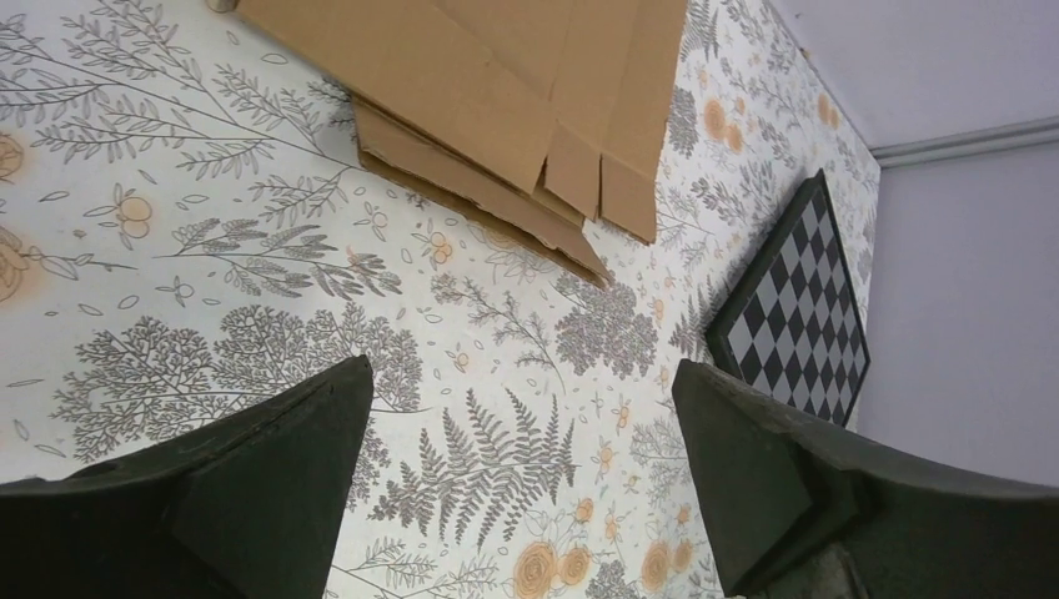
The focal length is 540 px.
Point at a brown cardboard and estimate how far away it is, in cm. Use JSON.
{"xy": [398, 152], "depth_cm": 25.5}
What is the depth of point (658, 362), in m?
0.454
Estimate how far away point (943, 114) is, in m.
0.759
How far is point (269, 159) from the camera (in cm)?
24.6
